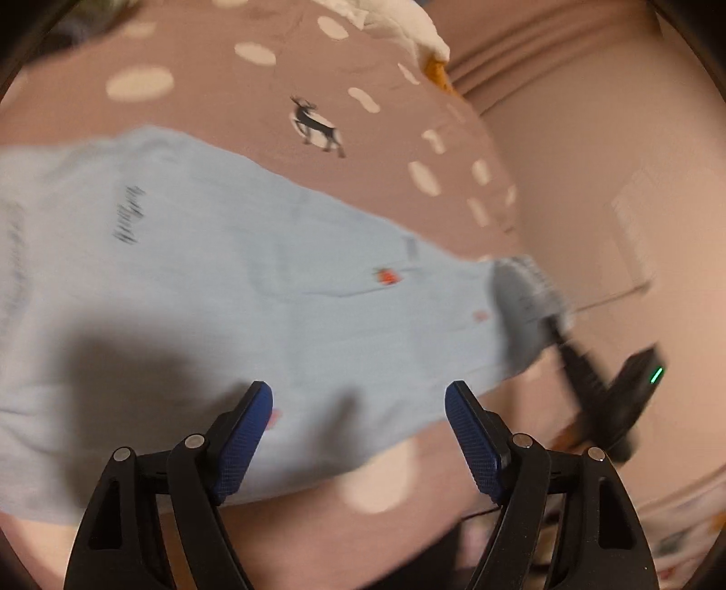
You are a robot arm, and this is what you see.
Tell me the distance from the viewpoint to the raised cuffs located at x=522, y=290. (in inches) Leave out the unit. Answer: 12.0
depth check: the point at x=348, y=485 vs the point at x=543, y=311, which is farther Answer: point at x=543, y=311
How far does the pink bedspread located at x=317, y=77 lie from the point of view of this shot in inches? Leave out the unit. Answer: 12.1
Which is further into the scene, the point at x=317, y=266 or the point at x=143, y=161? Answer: point at x=317, y=266
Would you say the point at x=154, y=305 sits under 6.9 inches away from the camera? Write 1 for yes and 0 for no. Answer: 1
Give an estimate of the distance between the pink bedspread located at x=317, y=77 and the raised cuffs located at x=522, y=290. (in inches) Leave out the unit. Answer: 16.5
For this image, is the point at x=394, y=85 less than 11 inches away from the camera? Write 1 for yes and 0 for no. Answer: 0
